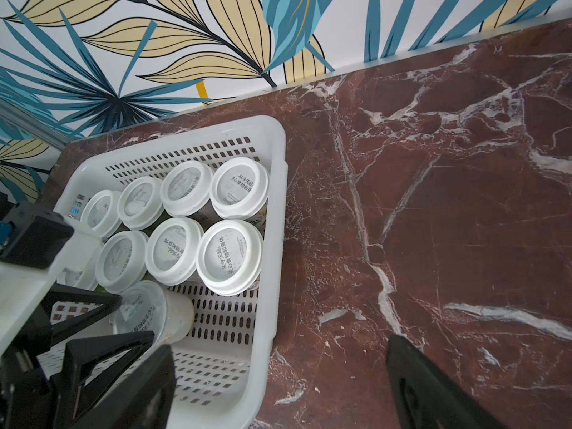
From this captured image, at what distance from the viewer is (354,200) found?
0.304m

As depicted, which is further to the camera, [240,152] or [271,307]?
[240,152]

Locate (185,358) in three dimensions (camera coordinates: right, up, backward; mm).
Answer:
(-106, -140, -252)

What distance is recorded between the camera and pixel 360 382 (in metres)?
0.235

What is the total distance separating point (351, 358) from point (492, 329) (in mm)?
125

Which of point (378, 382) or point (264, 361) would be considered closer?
point (264, 361)

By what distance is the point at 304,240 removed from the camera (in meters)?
0.307

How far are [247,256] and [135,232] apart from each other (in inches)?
6.62

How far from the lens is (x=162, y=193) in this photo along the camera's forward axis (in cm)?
30.2

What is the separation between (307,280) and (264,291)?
10.9 centimetres

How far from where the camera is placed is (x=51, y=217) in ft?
0.531

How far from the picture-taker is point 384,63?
36.8 cm

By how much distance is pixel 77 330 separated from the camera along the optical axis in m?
0.238

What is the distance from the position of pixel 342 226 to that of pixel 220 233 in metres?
0.145

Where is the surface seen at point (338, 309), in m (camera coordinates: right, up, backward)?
(0.056, -0.095, -0.265)

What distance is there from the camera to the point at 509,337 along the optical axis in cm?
21.2

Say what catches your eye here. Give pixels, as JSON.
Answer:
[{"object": "clear-lidded yogurt cup", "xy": [150, 315]}]

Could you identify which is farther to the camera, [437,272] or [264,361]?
[437,272]
